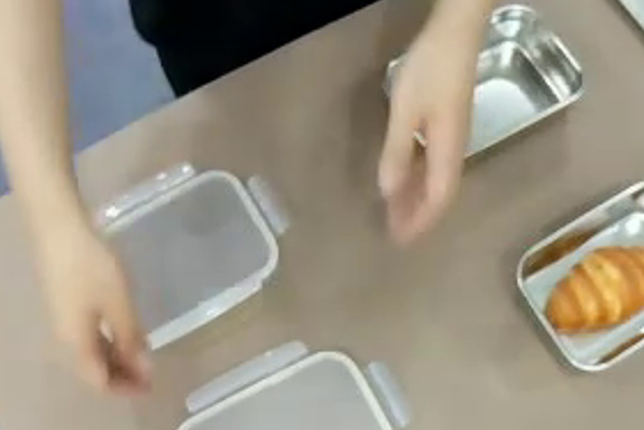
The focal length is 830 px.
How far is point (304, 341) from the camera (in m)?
0.774
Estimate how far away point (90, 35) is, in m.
1.906
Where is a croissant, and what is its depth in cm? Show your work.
Location: (610, 286)
Opposite edges: (582, 259), (636, 312)
Span in the image = √((636 - 582)² + (312 - 259)²) = 76 px
Actual span ≈ 7.1 cm
Depth = focal length · actual span / span in the image = 830 · 7.1 / 76 = 77.5 cm
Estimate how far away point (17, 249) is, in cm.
80.1
